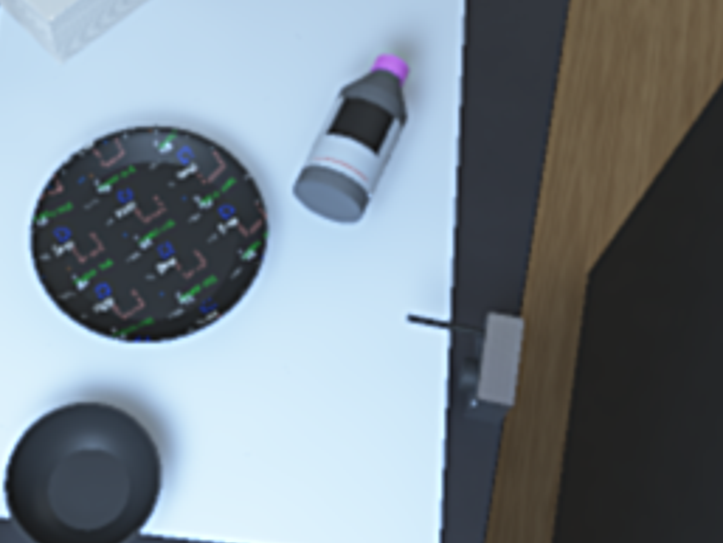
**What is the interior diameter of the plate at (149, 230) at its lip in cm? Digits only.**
17.8

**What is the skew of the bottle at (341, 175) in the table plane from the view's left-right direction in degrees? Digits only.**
68

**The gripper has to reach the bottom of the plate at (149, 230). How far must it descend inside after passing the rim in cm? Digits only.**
1.5

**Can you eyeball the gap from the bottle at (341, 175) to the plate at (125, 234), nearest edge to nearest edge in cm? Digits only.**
2.4

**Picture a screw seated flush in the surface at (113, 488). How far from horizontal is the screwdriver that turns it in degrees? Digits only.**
88

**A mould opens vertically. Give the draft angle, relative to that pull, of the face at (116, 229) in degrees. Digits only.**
90

